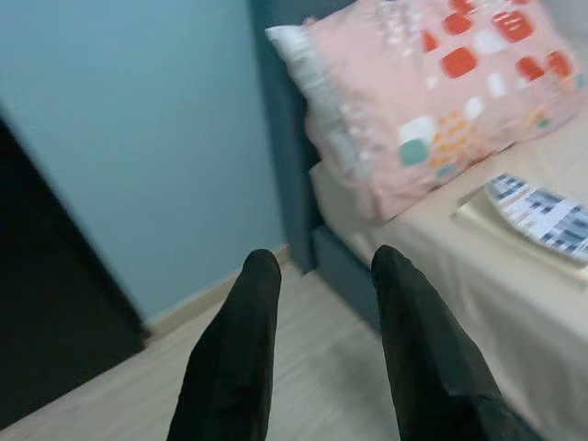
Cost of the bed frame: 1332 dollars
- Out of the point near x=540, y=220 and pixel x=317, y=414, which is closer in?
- the point near x=540, y=220
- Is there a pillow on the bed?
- Yes, there is a pillow on the bed.
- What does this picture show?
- It shows a bedroom corner with a bed, a patterned pink pillow, a blue wall and a pale floor, with two dark gripper fingers in front.
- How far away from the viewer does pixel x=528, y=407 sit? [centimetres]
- approximately 54.7 centimeters
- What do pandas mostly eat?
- Pandas mostly eat bamboo.
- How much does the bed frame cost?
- The bed frame costs 1332 dollars.
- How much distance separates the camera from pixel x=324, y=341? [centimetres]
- approximately 99.4 centimeters
